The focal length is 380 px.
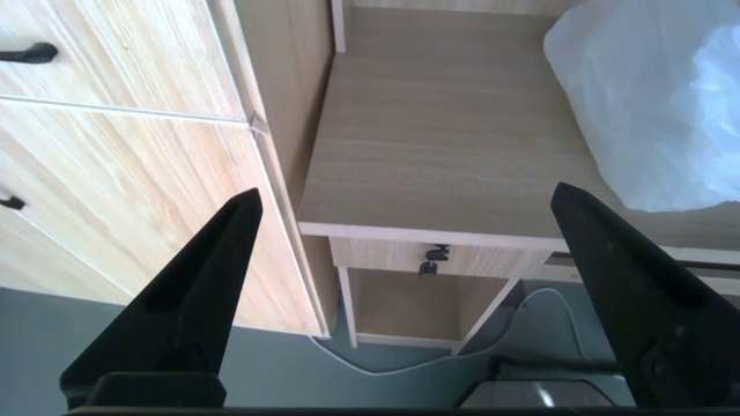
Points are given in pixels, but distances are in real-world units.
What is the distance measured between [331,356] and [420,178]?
751 millimetres

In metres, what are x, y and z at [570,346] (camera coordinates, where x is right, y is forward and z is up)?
(0.570, 1.074, -0.362)

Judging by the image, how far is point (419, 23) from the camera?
676mm

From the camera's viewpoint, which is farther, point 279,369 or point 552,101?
point 279,369

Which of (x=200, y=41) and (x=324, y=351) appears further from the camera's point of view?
(x=324, y=351)

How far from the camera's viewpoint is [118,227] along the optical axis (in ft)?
1.973

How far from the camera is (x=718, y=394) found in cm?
7.1

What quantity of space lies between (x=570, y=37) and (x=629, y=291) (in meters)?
0.573

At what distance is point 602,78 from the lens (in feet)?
1.509

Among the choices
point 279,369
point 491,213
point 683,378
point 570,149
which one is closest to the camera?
point 683,378

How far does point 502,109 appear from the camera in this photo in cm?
55.6

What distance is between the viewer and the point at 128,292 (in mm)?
901

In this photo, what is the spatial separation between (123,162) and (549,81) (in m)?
0.613

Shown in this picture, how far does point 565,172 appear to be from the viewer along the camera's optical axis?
49.0 centimetres

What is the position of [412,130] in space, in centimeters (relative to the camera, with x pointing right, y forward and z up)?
(6.0, 52.7, 12.1)

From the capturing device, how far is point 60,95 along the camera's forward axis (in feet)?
1.213

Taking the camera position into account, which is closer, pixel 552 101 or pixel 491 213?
pixel 491 213

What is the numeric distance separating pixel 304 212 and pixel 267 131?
10.3 cm

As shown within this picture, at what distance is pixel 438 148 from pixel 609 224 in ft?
1.369

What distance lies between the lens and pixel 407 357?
3.486 feet

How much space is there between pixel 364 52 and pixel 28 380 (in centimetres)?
127.2

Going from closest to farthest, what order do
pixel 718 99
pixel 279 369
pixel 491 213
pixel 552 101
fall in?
pixel 718 99 < pixel 491 213 < pixel 552 101 < pixel 279 369

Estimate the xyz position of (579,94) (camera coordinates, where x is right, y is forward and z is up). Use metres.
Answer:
(0.278, 0.498, 0.163)
